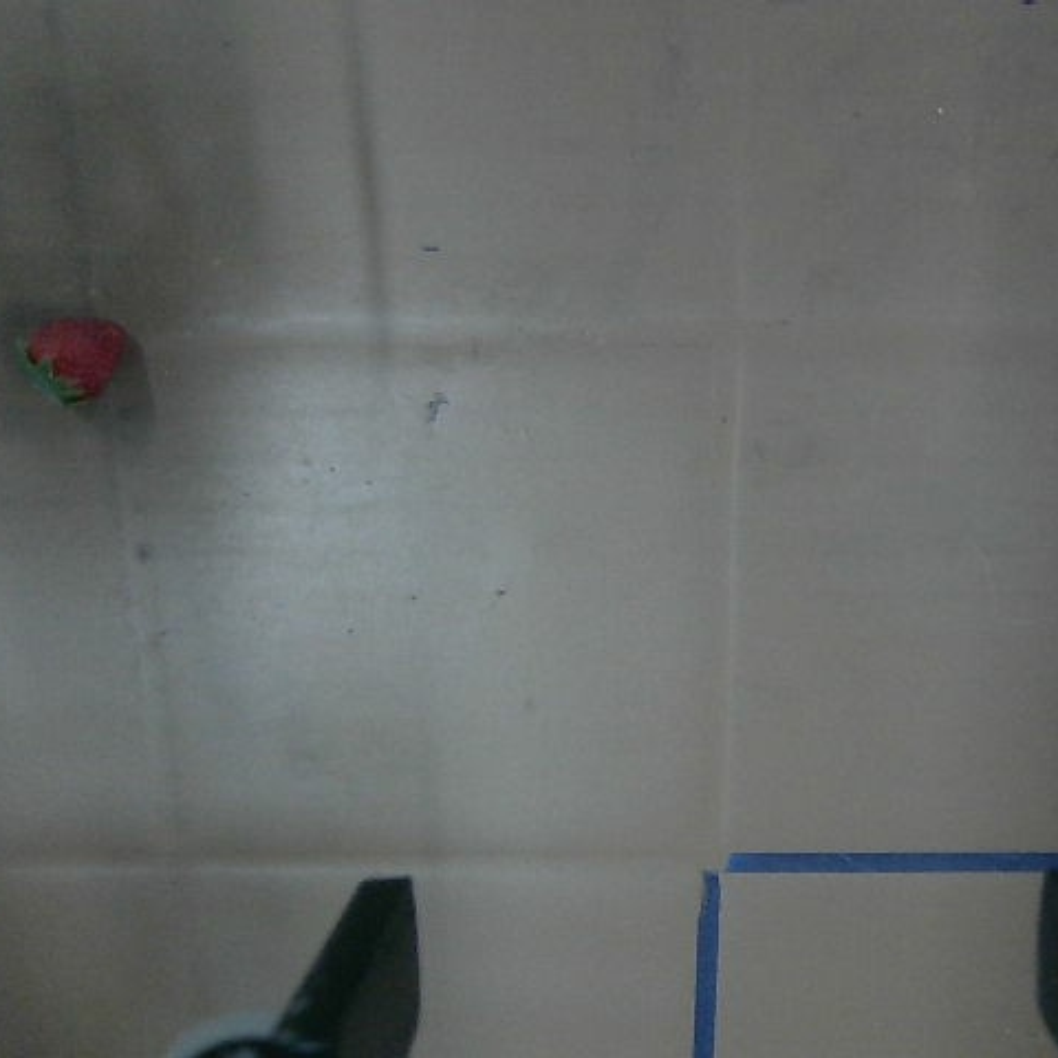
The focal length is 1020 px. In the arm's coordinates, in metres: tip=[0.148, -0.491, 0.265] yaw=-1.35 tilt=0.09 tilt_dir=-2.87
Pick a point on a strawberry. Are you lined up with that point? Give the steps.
Strawberry: at (71, 358)
Where the gripper would land: (676, 548)
Offset right in the image ≈ -0.224 m
Offset up in the image ≈ 0.083 m
Image right, in the arm's axes = (cos(yaw), sin(yaw)) = (cos(-1.35), sin(-1.35)) = (0.219, -0.976)
Image up, in the arm's axes = (-sin(yaw), cos(yaw)) = (0.976, 0.219)
Move = offset right × image right + offset up × image up = -0.224 × (0.219, -0.976) + 0.083 × (0.976, 0.219) = (0.032, 0.237) m
Goal = tip + move = (0.148, -0.491) + (0.032, 0.237) = (0.180, -0.254) m
Distance to move = √(0.032² + 0.237²) = 0.239 m
Lined up (within 0.02 m)? 0.239 ≥ 0.02, so no
